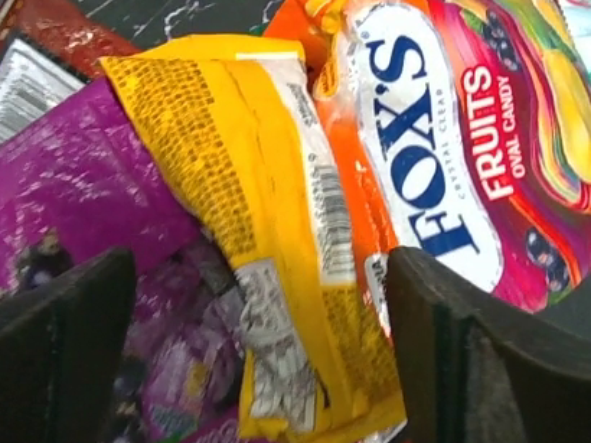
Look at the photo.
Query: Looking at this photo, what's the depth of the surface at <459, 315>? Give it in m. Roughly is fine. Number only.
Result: 0.09
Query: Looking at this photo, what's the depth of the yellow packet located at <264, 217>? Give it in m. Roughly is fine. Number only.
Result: 0.14
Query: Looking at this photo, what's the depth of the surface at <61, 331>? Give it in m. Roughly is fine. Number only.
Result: 0.09
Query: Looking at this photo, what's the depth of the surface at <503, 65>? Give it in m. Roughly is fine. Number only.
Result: 0.19
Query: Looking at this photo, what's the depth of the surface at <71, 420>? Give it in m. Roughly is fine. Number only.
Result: 0.10
